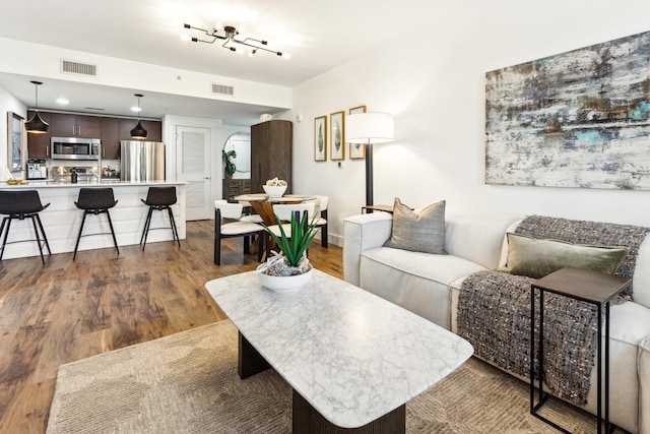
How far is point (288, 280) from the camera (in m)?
1.723
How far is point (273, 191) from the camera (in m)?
4.336
